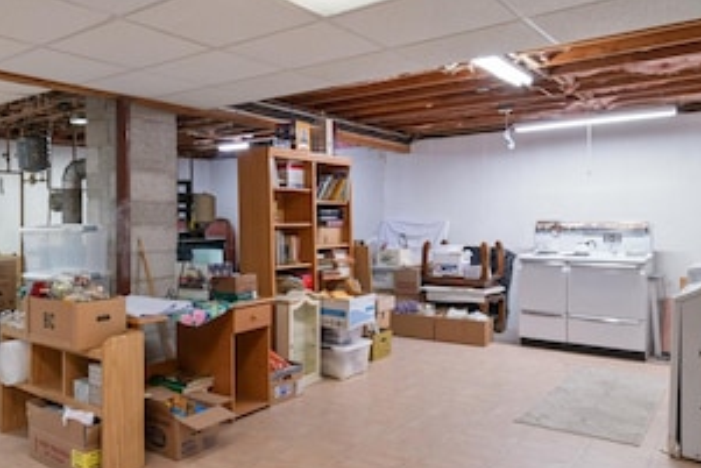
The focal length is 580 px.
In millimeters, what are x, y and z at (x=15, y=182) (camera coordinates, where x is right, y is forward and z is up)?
(-4685, 7236, 725)

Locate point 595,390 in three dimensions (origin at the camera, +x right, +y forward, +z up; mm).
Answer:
(1977, 5714, -1372)

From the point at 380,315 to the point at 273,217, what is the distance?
1.93 m

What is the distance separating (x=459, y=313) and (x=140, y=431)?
5.10 metres

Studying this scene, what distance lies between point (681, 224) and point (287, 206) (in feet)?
15.3

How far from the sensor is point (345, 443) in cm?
389

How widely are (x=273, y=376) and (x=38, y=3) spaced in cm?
315

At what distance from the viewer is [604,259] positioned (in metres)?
7.34

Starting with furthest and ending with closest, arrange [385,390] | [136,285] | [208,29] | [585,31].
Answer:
[385,390], [136,285], [585,31], [208,29]

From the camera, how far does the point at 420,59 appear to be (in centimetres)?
397

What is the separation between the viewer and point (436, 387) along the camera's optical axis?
5.44 metres

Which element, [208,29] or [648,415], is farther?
[648,415]

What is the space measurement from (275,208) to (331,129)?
163cm

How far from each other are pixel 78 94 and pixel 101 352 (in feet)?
7.39

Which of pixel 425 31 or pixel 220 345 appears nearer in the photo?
pixel 425 31

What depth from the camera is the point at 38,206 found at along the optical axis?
746cm

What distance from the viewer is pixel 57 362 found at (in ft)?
11.4

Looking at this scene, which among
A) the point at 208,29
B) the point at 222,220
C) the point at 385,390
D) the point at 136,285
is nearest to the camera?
the point at 208,29

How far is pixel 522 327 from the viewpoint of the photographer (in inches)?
302

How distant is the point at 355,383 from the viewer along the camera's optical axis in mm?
5419

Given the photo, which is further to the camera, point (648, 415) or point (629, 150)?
point (629, 150)

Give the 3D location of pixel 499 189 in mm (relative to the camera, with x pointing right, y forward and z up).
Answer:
(1807, 8570, 565)

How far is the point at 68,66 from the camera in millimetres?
3411
